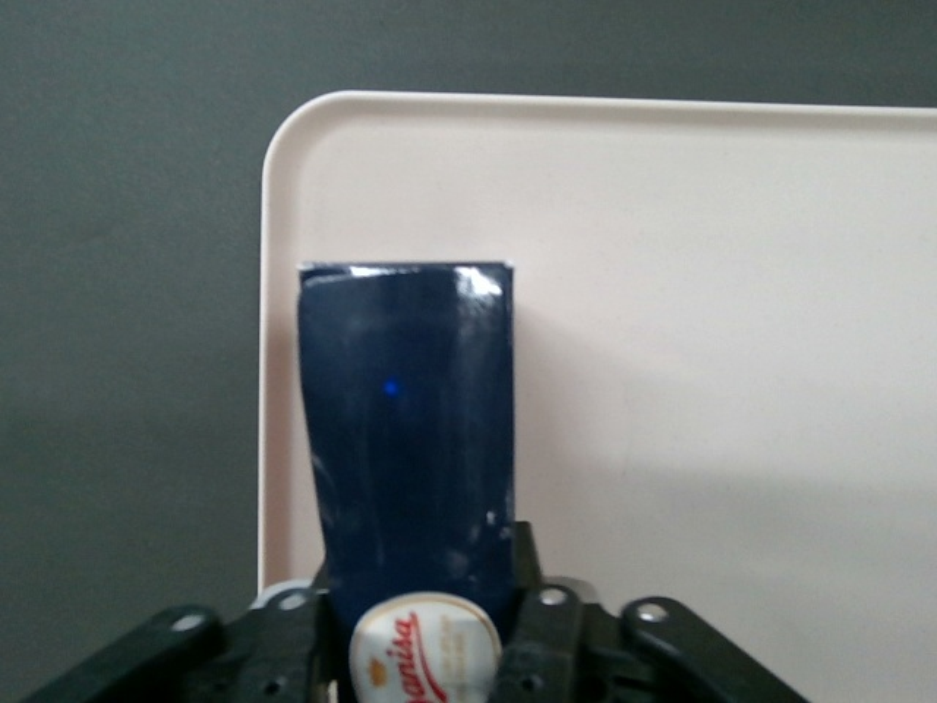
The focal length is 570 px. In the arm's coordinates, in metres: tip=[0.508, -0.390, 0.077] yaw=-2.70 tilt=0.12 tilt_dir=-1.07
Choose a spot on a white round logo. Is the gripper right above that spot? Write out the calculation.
White round logo: pixel (417, 656)
Spot straight below the gripper: (430, 541)
Offset right in the picture ~ 0.001 m
Offset up in the picture ~ -0.005 m
Picture right, in the arm's axes = (cos(yaw), sin(yaw)) = (cos(-2.70), sin(-2.70)) = (-0.904, -0.427)
Picture up, in the arm's axes = (-sin(yaw), cos(yaw)) = (0.427, -0.904)
Move = offset right * picture right + offset up * picture up = 0.001 * (-0.904, -0.427) + (-0.005) * (0.427, -0.904) = (-0.003, 0.004) m
Target = tip + move = (0.508, -0.390) + (-0.003, 0.004) = (0.505, -0.386) m
Length of the move = sqrt((-0.003)**2 + 0.004**2) = 0.005 m
Lined up (within 0.02 m)? 0.005 < 0.02, so yes
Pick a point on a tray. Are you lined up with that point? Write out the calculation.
Tray: pixel (703, 293)
Spot straight below the gripper: (430, 541)
Offset right in the picture ~ 0.102 m
Offset up in the picture ~ 0.075 m
Picture right, in the arm's axes = (cos(yaw), sin(yaw)) = (cos(-2.70), sin(-2.70)) = (-0.904, -0.427)
Picture up, in the arm's axes = (-sin(yaw), cos(yaw)) = (0.427, -0.904)
Move = offset right * picture right + offset up * picture up = 0.102 * (-0.904, -0.427) + 0.075 * (0.427, -0.904) = (-0.060, -0.111) m
Target = tip + move = (0.508, -0.390) + (-0.060, -0.111) = (0.448, -0.501) m
Length of the move = sqrt((-0.060)**2 + (-0.111)**2) = 0.126 m
Lined up (within 0.02 m)? 0.126 >= 0.02, so no
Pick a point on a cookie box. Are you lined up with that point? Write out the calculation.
Cookie box: pixel (407, 425)
Spot straight below the gripper: (430, 541)
Offset right in the picture ~ 0.000 m
Offset up in the picture ~ 0.041 m
Picture right, in the arm's axes = (cos(yaw), sin(yaw)) = (cos(-2.70), sin(-2.70)) = (-0.904, -0.427)
Picture up, in the arm's axes = (-sin(yaw), cos(yaw)) = (0.427, -0.904)
Move = offset right * picture right + offset up * picture up = 0.000 * (-0.904, -0.427) + 0.041 * (0.427, -0.904) = (0.018, -0.037) m
Target = tip + move = (0.508, -0.390) + (0.018, -0.037) = (0.526, -0.427) m
Length of the move = sqrt(0.018**2 + (-0.037)**2) = 0.041 m
Lined up (within 0.02 m)? 0.041 >= 0.02, so no
